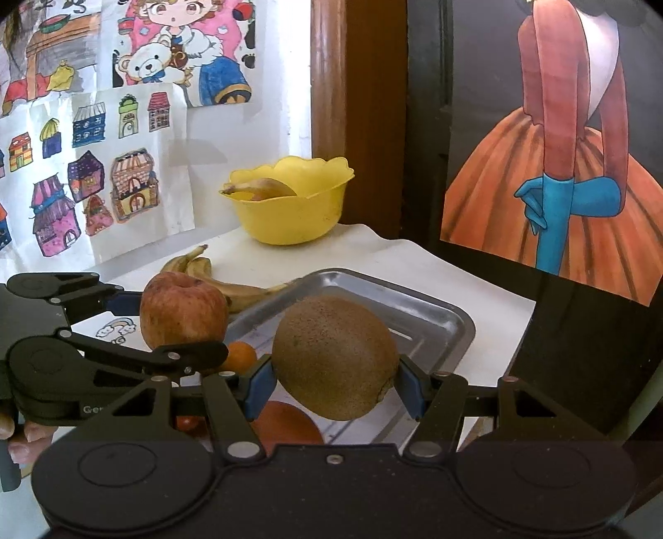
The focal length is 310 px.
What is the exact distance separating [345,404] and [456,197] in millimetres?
652

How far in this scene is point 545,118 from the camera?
0.45 m

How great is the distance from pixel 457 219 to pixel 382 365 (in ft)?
2.13

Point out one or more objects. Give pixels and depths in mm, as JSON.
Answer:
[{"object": "brown kiwi", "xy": [335, 357], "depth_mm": 114}, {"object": "tray", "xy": [435, 315], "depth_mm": 304}]

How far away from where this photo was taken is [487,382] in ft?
0.80

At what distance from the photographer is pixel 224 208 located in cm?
53.4

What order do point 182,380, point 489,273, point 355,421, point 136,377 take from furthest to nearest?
point 489,273, point 355,421, point 182,380, point 136,377

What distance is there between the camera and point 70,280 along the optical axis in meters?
0.16

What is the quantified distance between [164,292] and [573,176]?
2.336ft

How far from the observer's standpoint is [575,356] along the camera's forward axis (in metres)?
0.63

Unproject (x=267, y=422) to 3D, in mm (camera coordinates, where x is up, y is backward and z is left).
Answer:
(-74, -154, 37)

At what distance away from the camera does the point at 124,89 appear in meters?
0.30

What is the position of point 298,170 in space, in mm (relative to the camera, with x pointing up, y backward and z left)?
(215, -548, 69)

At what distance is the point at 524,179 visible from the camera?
0.54 metres

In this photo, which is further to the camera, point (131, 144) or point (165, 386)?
point (131, 144)

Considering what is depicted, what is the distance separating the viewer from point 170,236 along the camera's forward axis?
469 mm

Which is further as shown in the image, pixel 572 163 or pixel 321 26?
pixel 572 163

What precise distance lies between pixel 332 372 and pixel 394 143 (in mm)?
629
